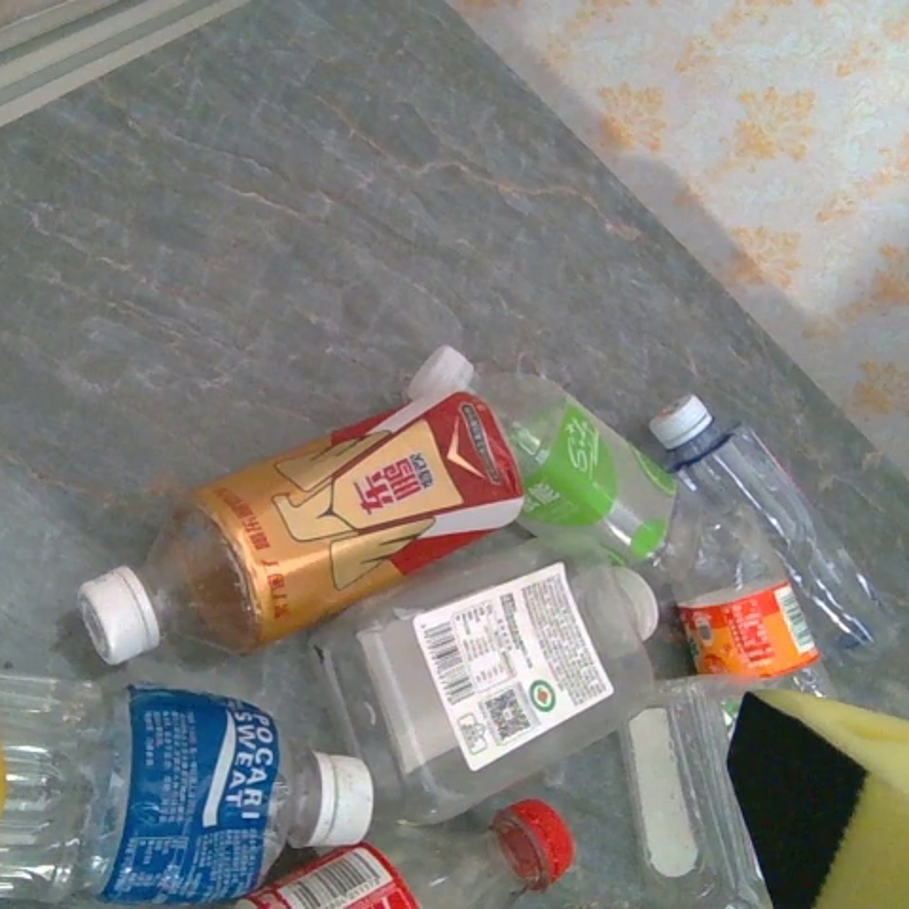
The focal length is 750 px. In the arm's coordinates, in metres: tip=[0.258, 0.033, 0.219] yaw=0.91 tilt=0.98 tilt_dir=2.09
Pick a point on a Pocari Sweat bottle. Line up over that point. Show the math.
Pocari Sweat bottle: pixel (186, 796)
Going straight down, the gripper lands at: (114, 765)
Offset right in the picture: about 0.021 m
Offset up in the picture: about -0.009 m
Picture right, in the arm's axes = (cos(yaw), sin(yaw)) = (cos(0.91), sin(0.91)) = (0.614, 0.790)
Picture up, in the arm's axes = (-sin(yaw), cos(yaw)) = (-0.790, 0.614)
Move = offset right * picture right + offset up * picture up = 0.021 * (0.614, 0.790) + (-0.009) * (-0.790, 0.614) = (0.020, 0.011) m
Target = tip + move = (0.258, 0.033) + (0.020, 0.011) = (0.278, 0.044) m
Length of the move = sqrt(0.020^2 + 0.011^2) = 0.023 m
Lined up to begin with (within 0.02 m)? 0.023 >= 0.02, so no
